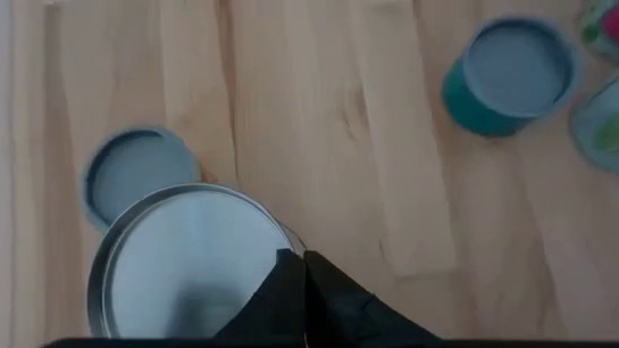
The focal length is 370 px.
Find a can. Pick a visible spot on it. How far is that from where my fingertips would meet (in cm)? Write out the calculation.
Where the fingertips would meet: at (307, 272), depth ~ 11.0 cm
Can: at (512, 77), depth ~ 21.4 cm
Forward = object depth - fingertip depth = 21.4 - 11.0 = 10.4 cm
Right of the fingertips ~ 13.1 cm
Down from the fingertips ~ -9.6 cm
Distance = sqrt(forward**2 + right**2 + down**2) = sqrt(10.4**2 + 13.1**2 + (-9.6)**2) = 19.3 cm
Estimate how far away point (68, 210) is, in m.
0.254
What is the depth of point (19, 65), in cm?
27.9
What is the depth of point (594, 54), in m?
0.242
